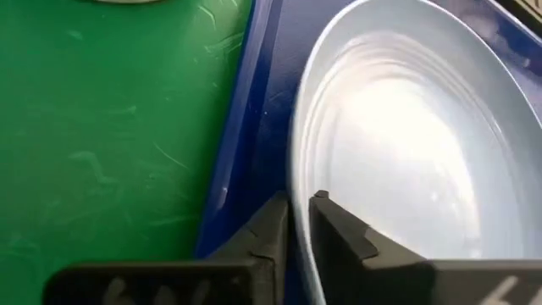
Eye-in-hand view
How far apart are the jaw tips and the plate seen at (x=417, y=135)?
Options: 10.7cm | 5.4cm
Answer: 10.7cm
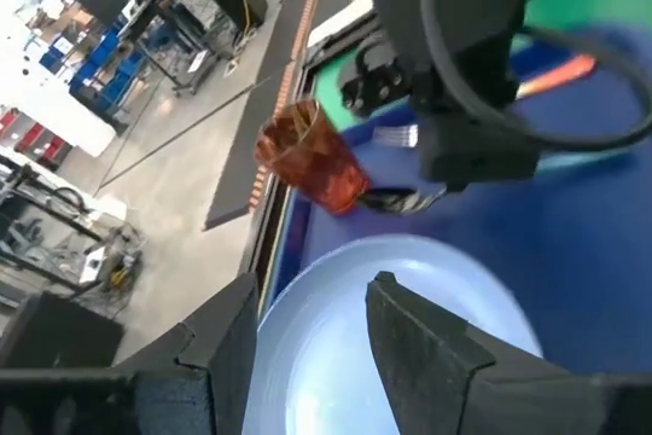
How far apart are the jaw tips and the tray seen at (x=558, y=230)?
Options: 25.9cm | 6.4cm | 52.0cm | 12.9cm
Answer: 25.9cm
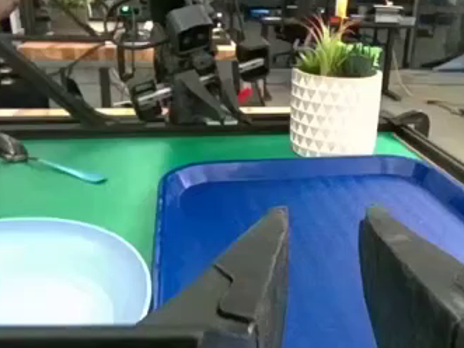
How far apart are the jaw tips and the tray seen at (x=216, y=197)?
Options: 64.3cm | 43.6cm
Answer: 43.6cm
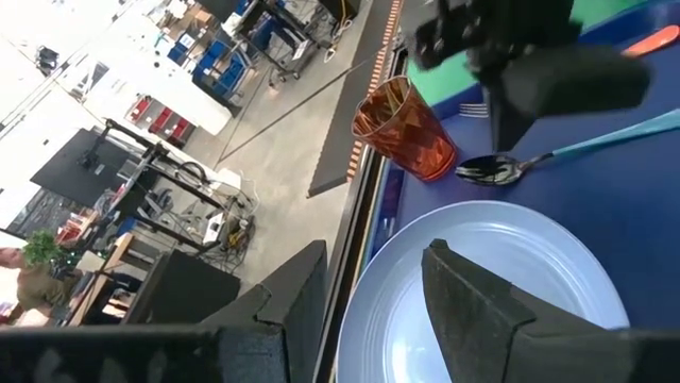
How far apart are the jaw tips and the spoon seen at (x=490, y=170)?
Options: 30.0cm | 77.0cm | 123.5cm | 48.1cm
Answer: 30.0cm
